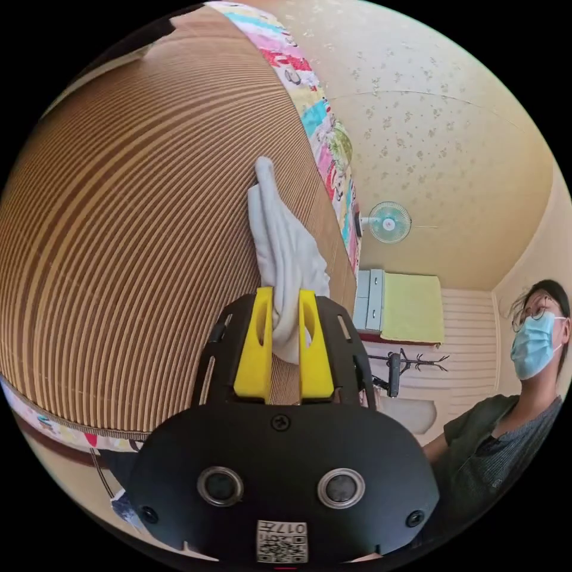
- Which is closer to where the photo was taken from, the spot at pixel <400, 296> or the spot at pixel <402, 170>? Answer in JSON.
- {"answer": "spot at pixel <402, 170>"}
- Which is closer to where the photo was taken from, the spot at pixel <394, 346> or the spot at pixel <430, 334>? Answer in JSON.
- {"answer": "spot at pixel <430, 334>"}
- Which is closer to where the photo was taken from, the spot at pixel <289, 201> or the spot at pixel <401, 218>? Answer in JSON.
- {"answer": "spot at pixel <289, 201>"}
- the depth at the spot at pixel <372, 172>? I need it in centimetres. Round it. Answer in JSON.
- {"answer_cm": 113}
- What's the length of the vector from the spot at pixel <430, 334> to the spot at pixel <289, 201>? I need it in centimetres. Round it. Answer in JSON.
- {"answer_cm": 260}
